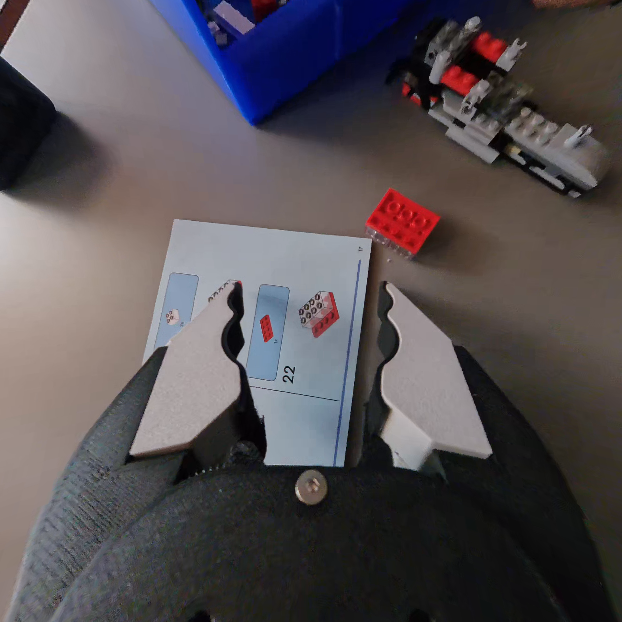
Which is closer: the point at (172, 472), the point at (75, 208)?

The point at (172, 472) is in front.

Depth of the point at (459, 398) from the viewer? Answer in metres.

It's roughly 0.072 m from the lens.

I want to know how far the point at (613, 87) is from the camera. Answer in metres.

About 0.156 m.

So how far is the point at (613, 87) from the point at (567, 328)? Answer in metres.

About 0.149 m, straight-line.

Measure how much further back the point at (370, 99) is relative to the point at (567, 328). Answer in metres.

By about 0.027 m.

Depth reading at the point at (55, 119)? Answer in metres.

Roughly 0.186 m from the viewpoint.

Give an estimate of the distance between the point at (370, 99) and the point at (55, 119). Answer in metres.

~0.221 m

